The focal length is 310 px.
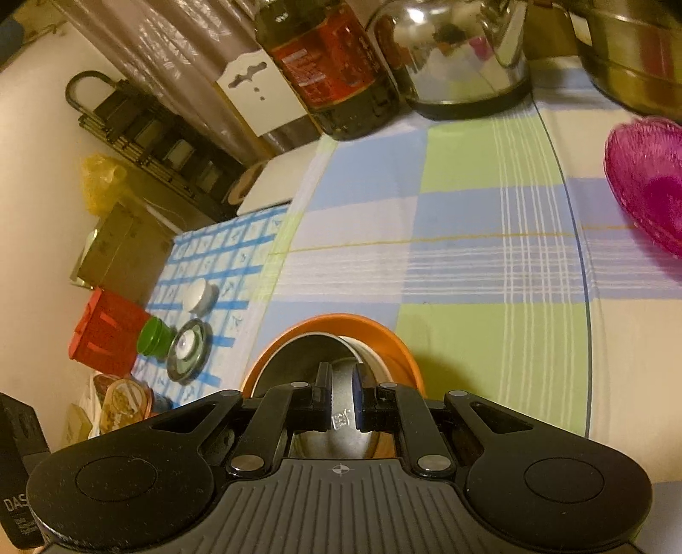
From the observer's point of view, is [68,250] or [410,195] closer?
[410,195]

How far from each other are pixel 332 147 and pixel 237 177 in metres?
1.852

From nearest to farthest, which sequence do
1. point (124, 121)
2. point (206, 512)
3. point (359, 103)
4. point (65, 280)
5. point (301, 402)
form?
point (206, 512) < point (301, 402) < point (359, 103) < point (65, 280) < point (124, 121)

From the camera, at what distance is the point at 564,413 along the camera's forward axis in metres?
0.185

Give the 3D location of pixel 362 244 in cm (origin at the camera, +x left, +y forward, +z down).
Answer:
(-2.6, 37.6, -6.0)

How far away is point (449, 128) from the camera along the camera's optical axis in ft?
1.332

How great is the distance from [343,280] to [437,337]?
0.133 meters

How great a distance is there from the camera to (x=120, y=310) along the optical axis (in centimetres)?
107.5

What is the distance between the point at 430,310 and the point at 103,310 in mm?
1238

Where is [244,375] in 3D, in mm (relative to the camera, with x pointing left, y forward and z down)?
(115, 365, 96)

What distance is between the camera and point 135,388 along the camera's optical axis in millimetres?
786

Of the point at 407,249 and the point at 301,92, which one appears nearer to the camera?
the point at 407,249

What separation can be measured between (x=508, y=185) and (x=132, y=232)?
153.2 cm

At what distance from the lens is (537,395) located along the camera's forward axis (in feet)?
0.669

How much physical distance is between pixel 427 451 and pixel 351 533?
27 mm

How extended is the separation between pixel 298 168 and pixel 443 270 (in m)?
1.157

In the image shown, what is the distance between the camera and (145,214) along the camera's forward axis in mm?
1465

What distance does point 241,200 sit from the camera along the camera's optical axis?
184.5 cm

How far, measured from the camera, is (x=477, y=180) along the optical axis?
337mm

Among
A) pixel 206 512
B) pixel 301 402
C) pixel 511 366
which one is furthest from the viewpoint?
pixel 511 366

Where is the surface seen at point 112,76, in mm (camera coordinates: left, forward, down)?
(1577, 1382, -1517)

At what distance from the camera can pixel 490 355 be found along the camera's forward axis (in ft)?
0.791

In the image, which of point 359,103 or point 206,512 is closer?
point 206,512
